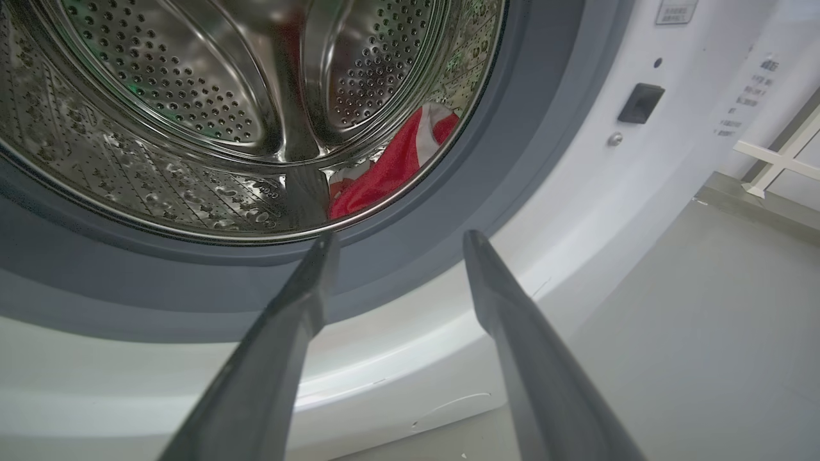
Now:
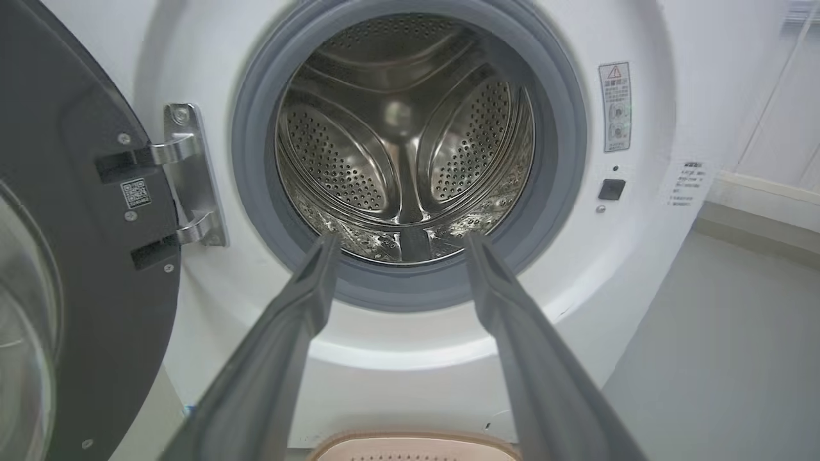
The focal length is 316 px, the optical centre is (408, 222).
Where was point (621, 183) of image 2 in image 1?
[657, 93]
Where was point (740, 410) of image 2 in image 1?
[651, 338]
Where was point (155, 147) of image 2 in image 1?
out of view
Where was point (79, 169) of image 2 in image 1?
out of view
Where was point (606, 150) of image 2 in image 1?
[658, 21]
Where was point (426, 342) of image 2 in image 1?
[329, 359]
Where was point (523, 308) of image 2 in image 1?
on the gripper
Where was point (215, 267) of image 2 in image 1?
out of view
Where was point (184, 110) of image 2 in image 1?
out of view
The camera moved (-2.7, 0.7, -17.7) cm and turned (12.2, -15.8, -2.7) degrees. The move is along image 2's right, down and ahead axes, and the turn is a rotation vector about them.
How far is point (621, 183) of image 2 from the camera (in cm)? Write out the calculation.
Match in image 1: (657, 93)
Lens distortion: too large to triangulate
Estimated depth ~ 32.0 cm
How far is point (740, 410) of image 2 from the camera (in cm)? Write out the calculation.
Match in image 1: (651, 338)
Lens distortion: too large to triangulate
Estimated depth ~ 60.4 cm
